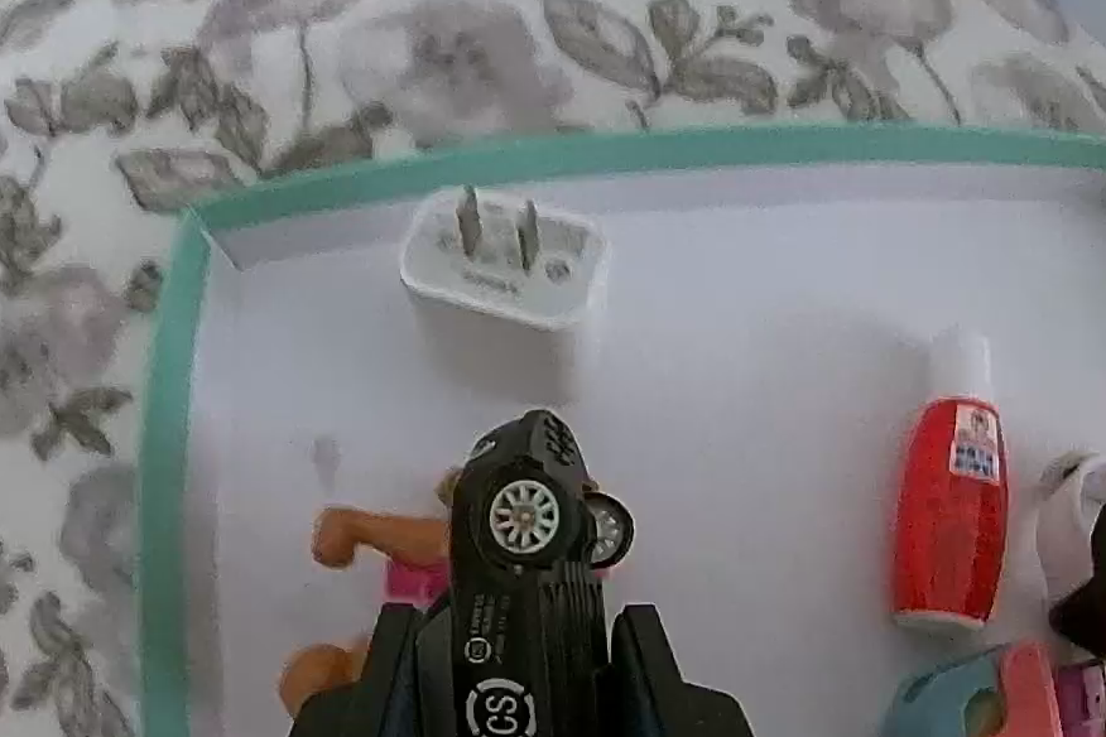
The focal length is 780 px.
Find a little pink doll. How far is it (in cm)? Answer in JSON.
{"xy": [397, 536], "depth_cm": 14.9}
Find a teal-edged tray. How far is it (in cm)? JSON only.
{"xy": [167, 470], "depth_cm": 16.7}
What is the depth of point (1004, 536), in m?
0.150
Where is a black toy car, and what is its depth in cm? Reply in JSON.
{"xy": [528, 675], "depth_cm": 9.4}
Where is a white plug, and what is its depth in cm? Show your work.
Location: (503, 280)
Endpoints: (399, 265), (596, 315)
Apparent size = √((596 − 399)² + (315 − 265)²) = 203 px
Actual size ≈ 4.1 cm
Distance = focal length × actual size ÷ apparent size = 780 × 4.1 ÷ 203 = 15.8 cm
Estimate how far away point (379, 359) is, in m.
0.195
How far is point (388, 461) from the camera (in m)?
0.186
